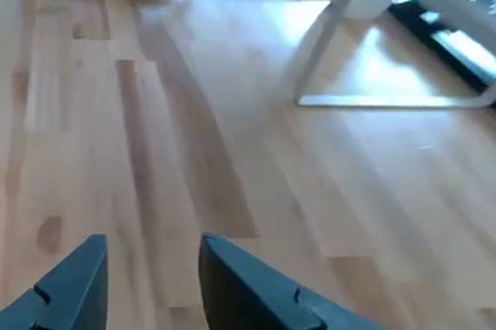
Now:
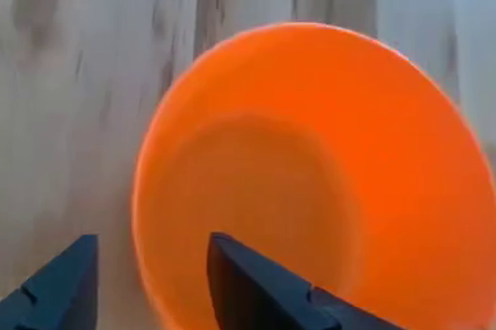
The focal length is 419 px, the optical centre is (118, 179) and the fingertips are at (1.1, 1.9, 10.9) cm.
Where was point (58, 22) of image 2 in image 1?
[62, 241]
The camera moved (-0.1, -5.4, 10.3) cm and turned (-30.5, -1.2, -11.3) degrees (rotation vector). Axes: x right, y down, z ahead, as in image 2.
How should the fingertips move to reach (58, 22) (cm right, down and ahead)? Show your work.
Same point in image 1: (62, 241)
Lens distortion: small
Without the rotation = (62, 241) rotated by (30.5, 1.2, 11.3) degrees = (79, -2)
Parallax in y = -2 - 22 = -24 px
Pixels from centre = -2 - 179 = -181 px
Depth = (focal length · move down - pixels from centre · move ahead) / parallax = (419 · (-5.4) - (-181) · 10.3) / (-24) = (-2262.6 - (-1864.3)) / (-24) = -398.3 / (-24) = 16.6 cm
Right of the camera = (x - centre x) · depth / focal length = (58 - 118) · 16.6 / 419 = -2.4 cm
Down from the camera = (y - centre y) · depth / focal length = (22 - 179) · 16.6 / 419 = -6.2 cm
From the fingertips = (right, down, depth) - fingertips = (-2.4, -6.2, 16.6) - (1.1, 1.9, 10.9) = (-3.5, -8.1, 5.7) cm
Is that point where the fingertips would close? no
